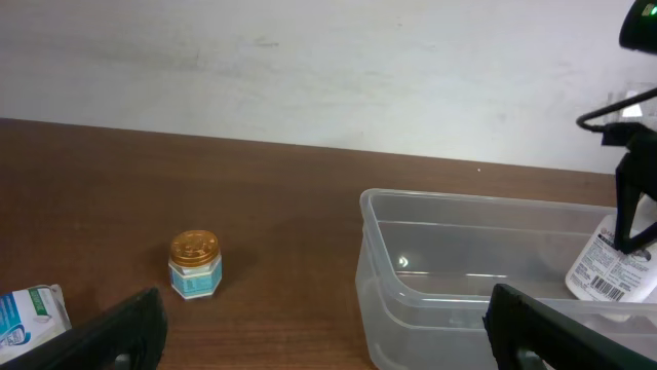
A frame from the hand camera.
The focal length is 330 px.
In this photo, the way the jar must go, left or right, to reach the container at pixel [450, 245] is right.
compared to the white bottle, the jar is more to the left in this shot.
